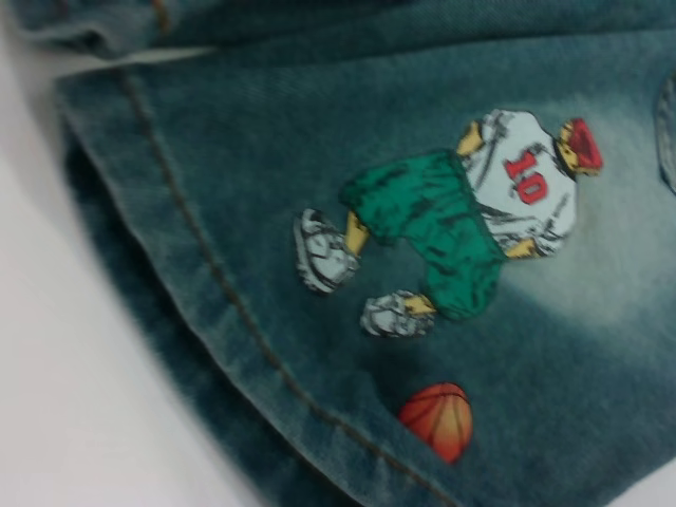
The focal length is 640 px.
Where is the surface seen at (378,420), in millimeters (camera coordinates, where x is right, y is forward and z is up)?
(13, 181, -46)

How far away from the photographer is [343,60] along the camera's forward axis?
198 mm

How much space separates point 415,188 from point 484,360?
6.0cm

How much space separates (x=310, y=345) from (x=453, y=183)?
0.085 meters

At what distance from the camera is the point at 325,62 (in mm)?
195

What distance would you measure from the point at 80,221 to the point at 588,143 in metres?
0.208

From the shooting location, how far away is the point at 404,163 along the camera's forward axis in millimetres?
214

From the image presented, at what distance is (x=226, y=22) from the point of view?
0.586ft

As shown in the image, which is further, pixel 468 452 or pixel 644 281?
pixel 644 281

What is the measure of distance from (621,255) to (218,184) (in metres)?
0.181

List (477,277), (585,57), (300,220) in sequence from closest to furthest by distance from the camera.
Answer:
(300,220), (477,277), (585,57)

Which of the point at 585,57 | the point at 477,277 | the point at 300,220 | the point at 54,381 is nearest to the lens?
the point at 54,381

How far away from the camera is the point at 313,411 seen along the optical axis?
0.566ft

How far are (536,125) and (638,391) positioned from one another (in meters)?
0.110

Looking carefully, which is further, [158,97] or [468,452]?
[468,452]

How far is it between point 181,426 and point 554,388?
0.128 metres

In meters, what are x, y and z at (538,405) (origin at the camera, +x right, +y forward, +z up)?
(0.069, 0.215, -0.049)

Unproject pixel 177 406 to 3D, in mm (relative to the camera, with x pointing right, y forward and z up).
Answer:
(-38, 162, -37)

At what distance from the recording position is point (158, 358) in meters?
0.163

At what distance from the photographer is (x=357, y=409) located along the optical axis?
178mm

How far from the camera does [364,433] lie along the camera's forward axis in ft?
0.580

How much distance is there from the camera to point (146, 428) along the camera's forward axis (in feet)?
0.517
